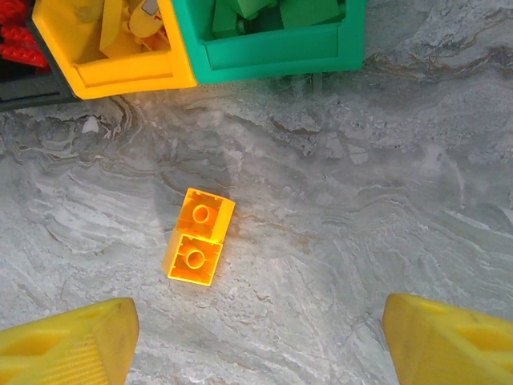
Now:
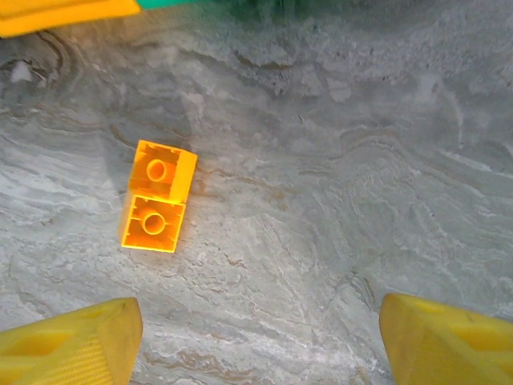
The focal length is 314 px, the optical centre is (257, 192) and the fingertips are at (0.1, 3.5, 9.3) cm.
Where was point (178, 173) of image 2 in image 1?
[219, 217]
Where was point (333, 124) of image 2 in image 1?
[352, 183]
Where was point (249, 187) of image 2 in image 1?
[278, 232]
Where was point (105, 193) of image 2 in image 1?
[152, 230]
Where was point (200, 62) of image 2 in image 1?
[241, 125]
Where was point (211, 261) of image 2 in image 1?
[241, 296]
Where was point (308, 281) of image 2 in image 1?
[327, 318]
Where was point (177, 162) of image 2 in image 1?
[219, 208]
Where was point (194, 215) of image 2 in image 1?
[229, 254]
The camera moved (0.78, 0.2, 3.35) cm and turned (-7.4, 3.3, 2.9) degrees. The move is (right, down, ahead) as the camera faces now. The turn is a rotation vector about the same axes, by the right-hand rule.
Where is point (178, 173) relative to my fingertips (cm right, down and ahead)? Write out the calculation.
Same point in image 1: (219, 217)
Lens distortion: small
With the camera's turn undone = (219, 217) rotated by (7.4, -3.3, -2.9) degrees = (201, 179)
Parallax in x = 201 − 178 = 23 px
Pixels from centre = 201 − 257 = -56 px
Depth = (focal length × move right − pixels from centre × move ahead) / parallax = (314 × 0.78 − (-56) × 3.35) / 23 = (244.92 − (-187.6)) / 23 = 432.52 / 23 = 18.8 cm
Right of the camera = (x − centre x) × depth / focal length = (178 − 257) × 18.8 / 314 = -4.7 cm
Down from the camera = (y − centre y) × depth / focal length = (173 − 192) × 18.8 / 314 = -1.1 cm
Offset = (right, down, depth) − fingertips = (-4.7, -1.1, 18.8) − (0.1, 3.5, 9.3) = (-4.8, -4.6, 9.5) cm
If I closed now, would that point be between the fingertips? no
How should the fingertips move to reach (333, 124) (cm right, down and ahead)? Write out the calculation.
Same point in image 1: (352, 183)
Lens distortion: small
With the camera's turn undone = (352, 183) rotated by (7.4, -3.3, -2.9) degrees = (332, 138)
Parallax in y = 138 − 124 = 14 px
Pixels from centre = 138 − 192 = -54 px
Depth = (focal length × move down − pixels from centre × move ahead) / parallax = (314 × 0.2 − (-54) × 3.35) / 14 = (62.8 − (-180.9)) / 14 = 243.7 / 14 = 17.4 cm
Right of the camera = (x − centre x) × depth / focal length = (333 − 257) × 17.4 / 314 = 4.2 cm
Down from the camera = (y − centre y) × depth / focal length = (124 − 192) × 17.4 / 314 = -3.8 cm
Offset = (right, down, depth) − fingertips = (4.2, -3.8, 17.4) − (0.1, 3.5, 9.3) = (4.1, -7.3, 8.1) cm
If I closed now, would that point be between the fingertips? no
